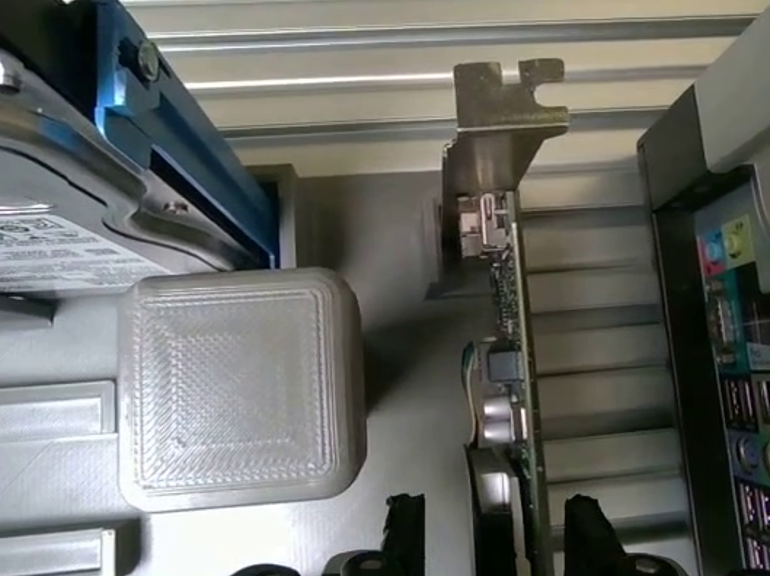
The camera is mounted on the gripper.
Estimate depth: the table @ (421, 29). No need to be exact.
23 centimeters
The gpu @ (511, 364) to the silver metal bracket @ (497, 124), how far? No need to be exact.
6 centimeters
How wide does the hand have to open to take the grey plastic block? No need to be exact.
3 centimeters
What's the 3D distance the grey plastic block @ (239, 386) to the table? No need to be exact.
21 centimeters
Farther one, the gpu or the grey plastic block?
The gpu
